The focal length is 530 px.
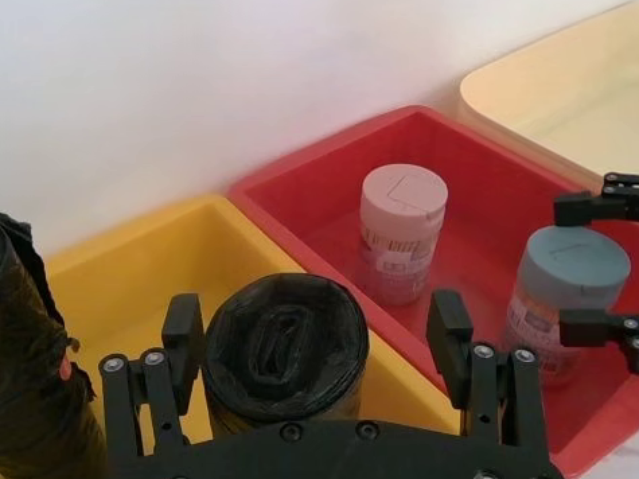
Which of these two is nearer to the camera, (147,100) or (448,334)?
(448,334)

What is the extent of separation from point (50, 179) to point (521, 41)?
0.402 meters

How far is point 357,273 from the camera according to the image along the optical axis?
35.2 centimetres

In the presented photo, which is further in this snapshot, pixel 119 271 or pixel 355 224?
pixel 355 224

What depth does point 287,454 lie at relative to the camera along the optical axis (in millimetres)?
110

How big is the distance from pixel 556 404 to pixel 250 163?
0.239 metres

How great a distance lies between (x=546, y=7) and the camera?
47.2cm

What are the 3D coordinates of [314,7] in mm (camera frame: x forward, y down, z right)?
(333, -144, -4)

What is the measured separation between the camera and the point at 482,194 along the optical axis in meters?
0.381

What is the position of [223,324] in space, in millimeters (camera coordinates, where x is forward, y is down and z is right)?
(140, 23, -25)

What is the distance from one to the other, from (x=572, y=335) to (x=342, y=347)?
5.23 inches

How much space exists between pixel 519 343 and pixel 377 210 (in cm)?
10.8

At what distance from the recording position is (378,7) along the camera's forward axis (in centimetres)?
35.9

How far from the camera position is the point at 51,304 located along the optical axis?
0.649 ft

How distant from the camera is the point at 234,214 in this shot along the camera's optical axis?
0.313m

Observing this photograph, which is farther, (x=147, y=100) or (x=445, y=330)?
(x=147, y=100)

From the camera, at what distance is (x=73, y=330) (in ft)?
0.982
